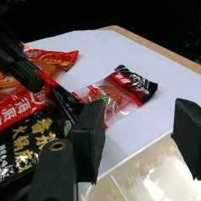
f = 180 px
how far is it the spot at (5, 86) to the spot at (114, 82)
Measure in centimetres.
~20.9 cm.
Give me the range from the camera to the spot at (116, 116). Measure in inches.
~12.7 in.
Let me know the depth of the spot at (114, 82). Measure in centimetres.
~37.8 cm.
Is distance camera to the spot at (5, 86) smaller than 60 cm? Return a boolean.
True
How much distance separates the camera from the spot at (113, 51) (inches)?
~20.2 in.
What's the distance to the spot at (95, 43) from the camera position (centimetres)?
~55.9 cm.
